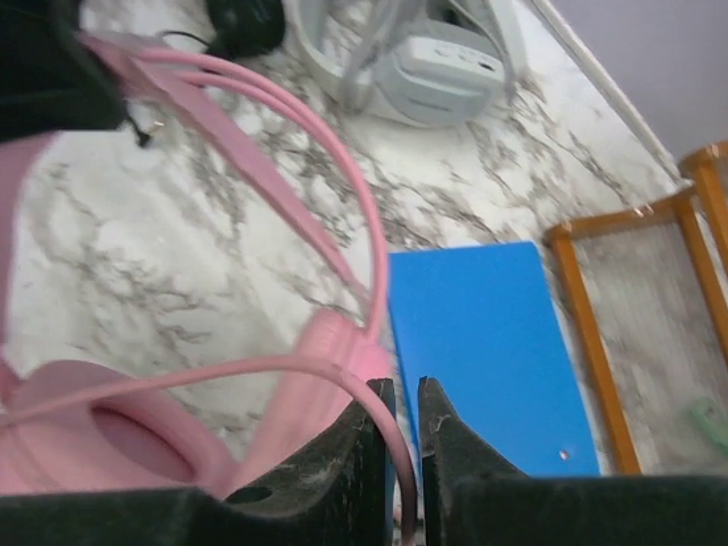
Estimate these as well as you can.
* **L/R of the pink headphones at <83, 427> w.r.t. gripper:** left
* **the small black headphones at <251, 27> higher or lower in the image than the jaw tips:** higher
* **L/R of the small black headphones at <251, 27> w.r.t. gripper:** left
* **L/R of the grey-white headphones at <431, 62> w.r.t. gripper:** right
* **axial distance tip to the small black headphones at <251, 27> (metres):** 0.373
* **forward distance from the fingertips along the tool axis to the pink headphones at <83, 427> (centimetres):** 2.3
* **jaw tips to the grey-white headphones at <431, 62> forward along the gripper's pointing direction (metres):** 0.333
